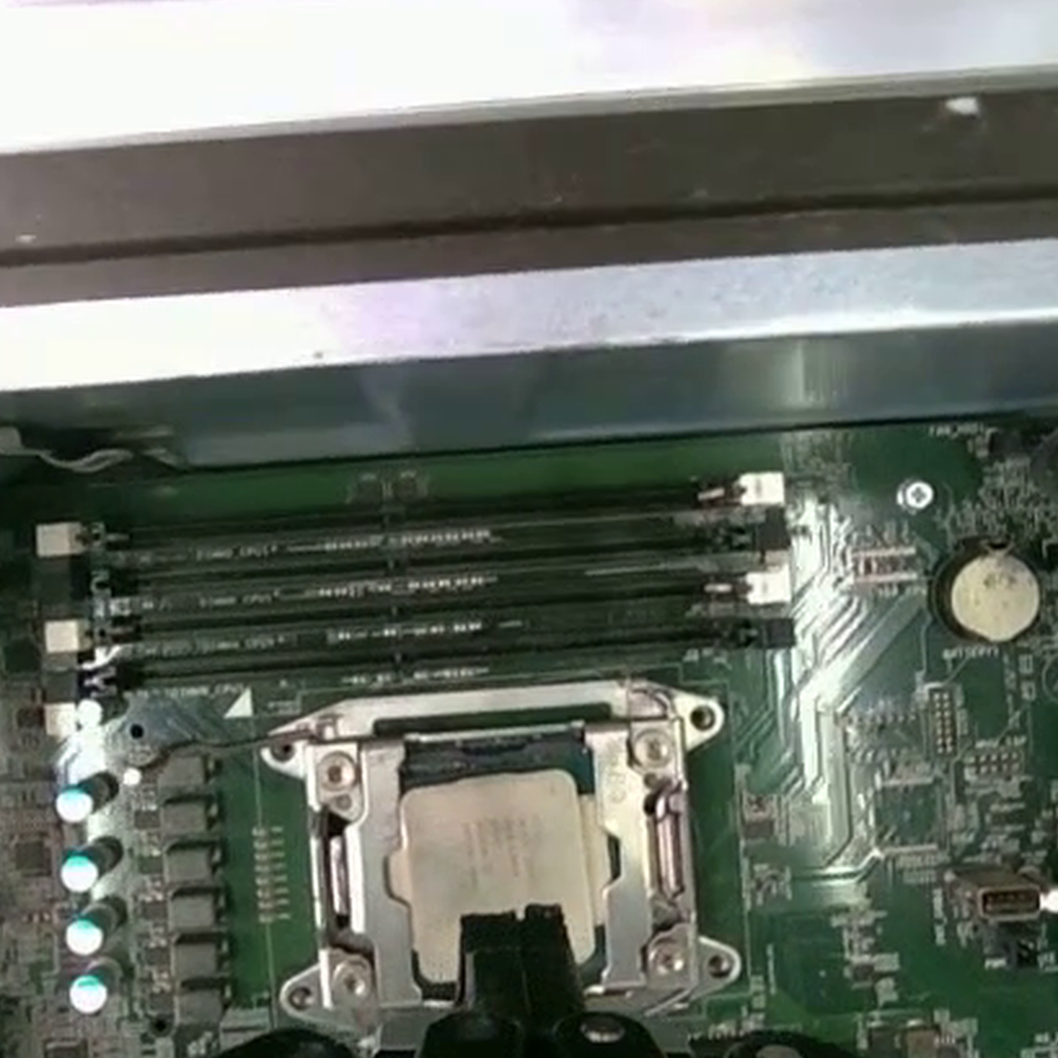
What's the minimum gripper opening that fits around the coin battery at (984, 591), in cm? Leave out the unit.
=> 2.3
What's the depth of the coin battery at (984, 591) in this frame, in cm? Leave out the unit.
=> 22.6
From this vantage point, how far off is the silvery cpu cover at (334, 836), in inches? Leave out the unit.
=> 8.8
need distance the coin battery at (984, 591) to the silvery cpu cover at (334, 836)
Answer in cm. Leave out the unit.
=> 15.3
